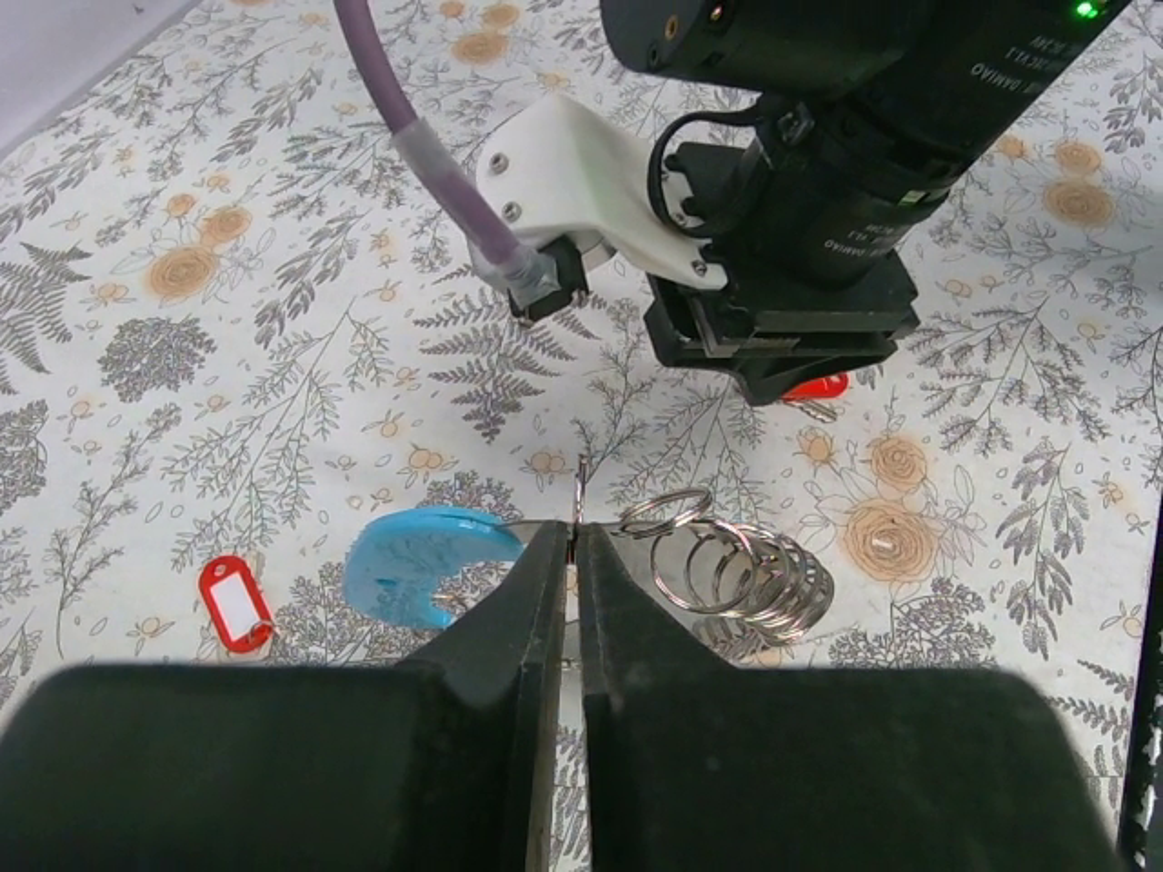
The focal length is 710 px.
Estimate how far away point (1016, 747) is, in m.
0.032
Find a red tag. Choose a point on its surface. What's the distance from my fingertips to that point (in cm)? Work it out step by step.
Where the fingertips would meet: pixel (567, 533), depth ~ 14.9 cm
Red tag: pixel (228, 585), depth ~ 31.4 cm
Forward = object depth - fingertip depth = 31.4 - 14.9 = 16.5 cm
Right of the fingertips ~ -15.6 cm
Down from the fingertips ~ 4.4 cm
Total distance = sqrt(forward**2 + right**2 + down**2) = sqrt(16.5**2 + (-15.6)**2 + 4.4**2) = 23.1 cm
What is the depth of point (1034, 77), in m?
0.165
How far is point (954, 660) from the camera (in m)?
0.292
